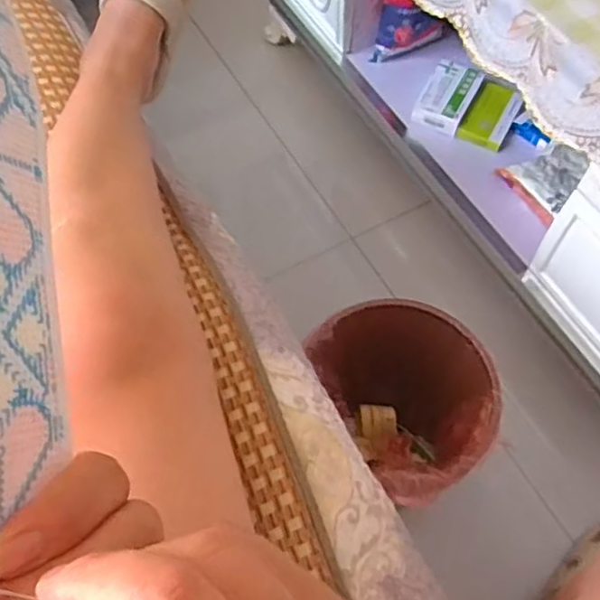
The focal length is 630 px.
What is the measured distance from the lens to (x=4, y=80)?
0.670 ft

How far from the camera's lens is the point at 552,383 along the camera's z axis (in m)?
1.012

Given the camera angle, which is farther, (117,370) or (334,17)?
(334,17)

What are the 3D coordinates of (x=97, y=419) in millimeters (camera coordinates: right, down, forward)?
(-128, 76, 399)

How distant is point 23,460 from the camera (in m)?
0.185

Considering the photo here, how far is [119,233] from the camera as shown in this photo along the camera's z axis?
50.8 cm

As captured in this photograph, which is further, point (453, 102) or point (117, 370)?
point (453, 102)

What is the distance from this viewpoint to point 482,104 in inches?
42.39

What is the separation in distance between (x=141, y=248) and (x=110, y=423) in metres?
0.156

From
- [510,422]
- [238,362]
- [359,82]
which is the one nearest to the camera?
[238,362]

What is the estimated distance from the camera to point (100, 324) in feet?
1.390

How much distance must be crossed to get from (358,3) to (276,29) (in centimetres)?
34.6

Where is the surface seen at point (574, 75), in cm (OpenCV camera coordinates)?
(29.1, -23.8, 66.8)

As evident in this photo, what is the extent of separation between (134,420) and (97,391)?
0.031m

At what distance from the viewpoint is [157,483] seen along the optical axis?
408 millimetres

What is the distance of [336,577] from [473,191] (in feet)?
2.502

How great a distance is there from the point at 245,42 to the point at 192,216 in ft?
3.933

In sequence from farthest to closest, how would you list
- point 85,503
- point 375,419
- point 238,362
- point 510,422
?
point 510,422 > point 375,419 > point 238,362 > point 85,503

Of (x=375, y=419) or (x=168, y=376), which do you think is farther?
(x=375, y=419)

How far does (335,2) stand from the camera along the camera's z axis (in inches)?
43.82

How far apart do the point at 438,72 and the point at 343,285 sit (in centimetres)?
41.2

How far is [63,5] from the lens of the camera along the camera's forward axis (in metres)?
0.814

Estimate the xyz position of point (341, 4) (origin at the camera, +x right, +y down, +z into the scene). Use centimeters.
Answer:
(7.2, -51.7, 110.5)
